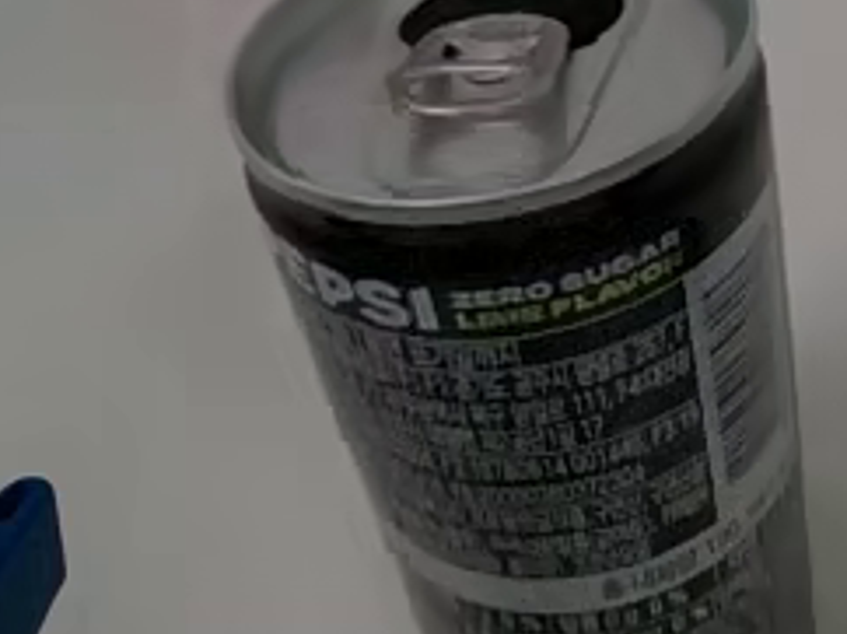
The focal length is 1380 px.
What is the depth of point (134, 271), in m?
0.278
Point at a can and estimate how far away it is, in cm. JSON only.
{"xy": [533, 348], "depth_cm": 12.4}
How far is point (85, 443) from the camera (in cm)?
24.1
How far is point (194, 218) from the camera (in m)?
0.290
